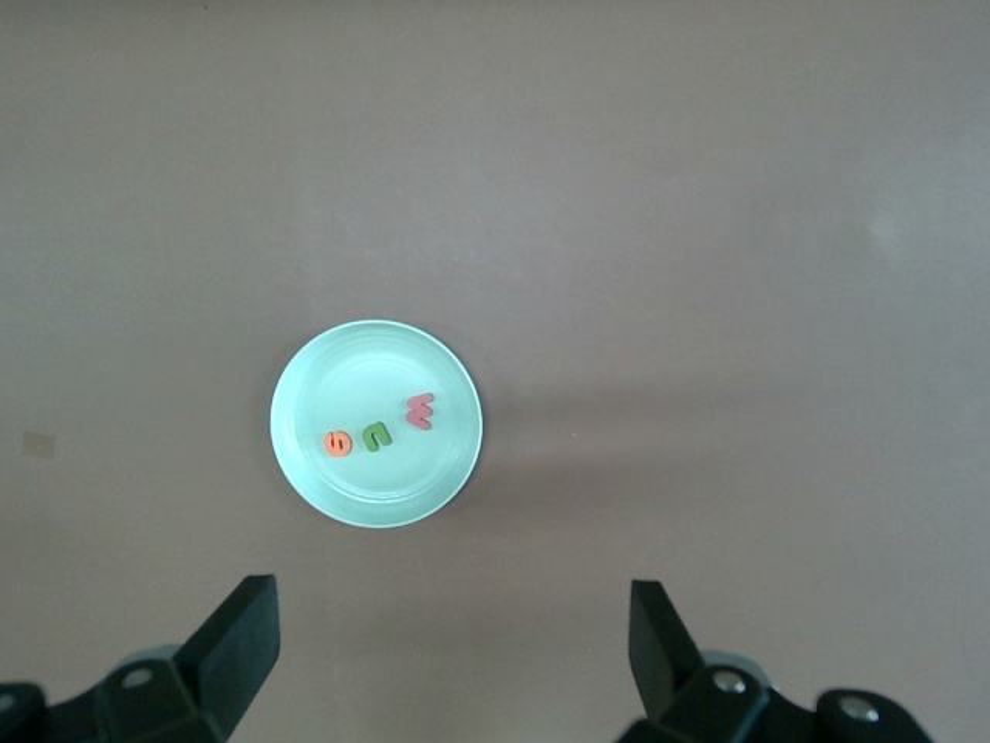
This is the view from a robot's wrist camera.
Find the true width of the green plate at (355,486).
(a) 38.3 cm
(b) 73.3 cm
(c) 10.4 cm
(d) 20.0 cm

(d)

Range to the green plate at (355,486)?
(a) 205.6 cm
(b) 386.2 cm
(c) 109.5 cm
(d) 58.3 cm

(d)

